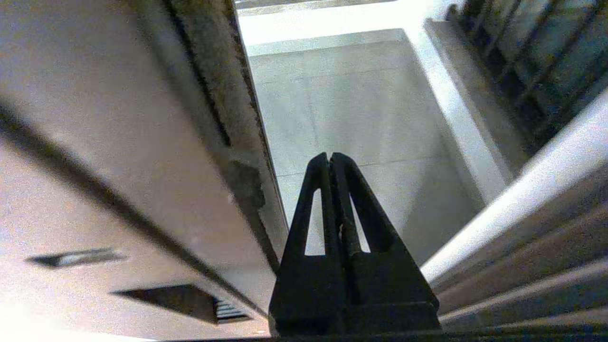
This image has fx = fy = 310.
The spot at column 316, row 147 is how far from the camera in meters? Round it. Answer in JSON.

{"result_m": 1.4}

